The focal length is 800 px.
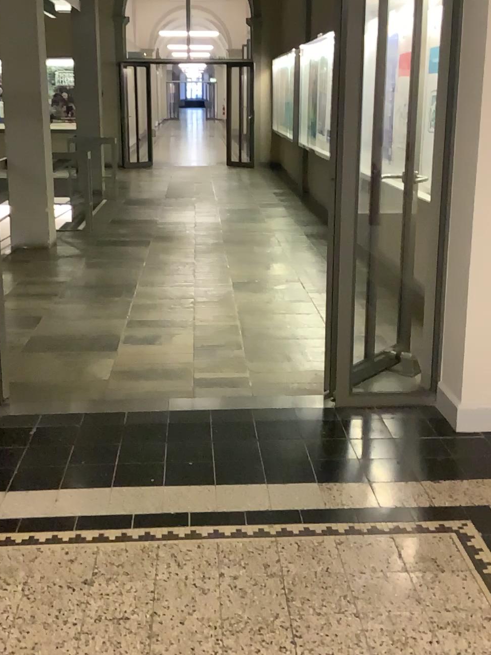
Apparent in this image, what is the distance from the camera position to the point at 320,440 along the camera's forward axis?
358 centimetres

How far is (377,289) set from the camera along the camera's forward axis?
14.2 ft

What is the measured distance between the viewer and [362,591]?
2527 millimetres

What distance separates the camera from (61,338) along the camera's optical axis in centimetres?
483

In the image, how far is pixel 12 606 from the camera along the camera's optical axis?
2.44 m

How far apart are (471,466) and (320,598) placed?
114 centimetres

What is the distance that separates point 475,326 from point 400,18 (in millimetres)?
1748

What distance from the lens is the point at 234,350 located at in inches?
185

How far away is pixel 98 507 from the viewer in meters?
2.92

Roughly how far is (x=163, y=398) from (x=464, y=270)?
5.23ft

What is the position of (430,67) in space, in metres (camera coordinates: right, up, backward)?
(0.98, 1.38, -4.16)

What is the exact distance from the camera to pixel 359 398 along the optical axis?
400 centimetres

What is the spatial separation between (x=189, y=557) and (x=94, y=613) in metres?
0.39

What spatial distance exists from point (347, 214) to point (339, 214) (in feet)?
0.13

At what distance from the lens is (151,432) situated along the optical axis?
365 cm

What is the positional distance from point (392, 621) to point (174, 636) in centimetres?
63

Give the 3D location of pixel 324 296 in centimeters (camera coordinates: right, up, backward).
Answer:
(41, 16, -418)

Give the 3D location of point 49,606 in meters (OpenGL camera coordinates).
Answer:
(-0.58, -0.82, -2.44)
